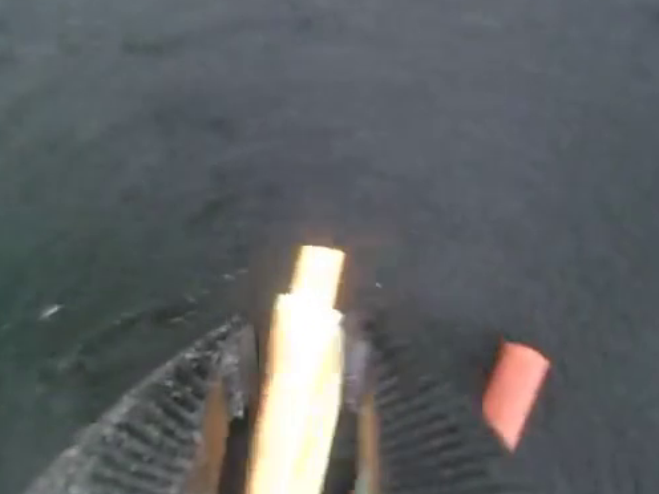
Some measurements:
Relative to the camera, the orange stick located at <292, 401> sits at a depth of 4.5 inches.
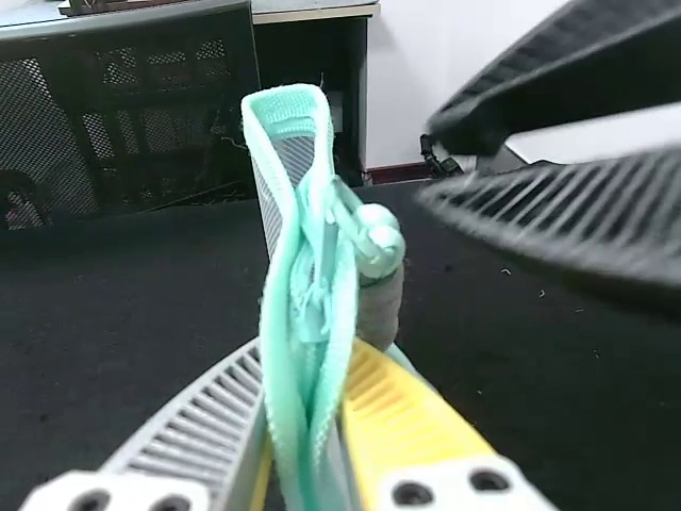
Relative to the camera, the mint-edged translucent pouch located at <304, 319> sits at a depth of 4.1 inches.
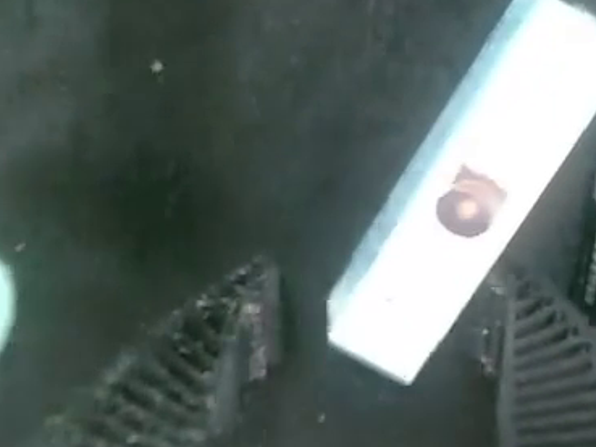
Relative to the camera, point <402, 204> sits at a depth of 4.5 inches.
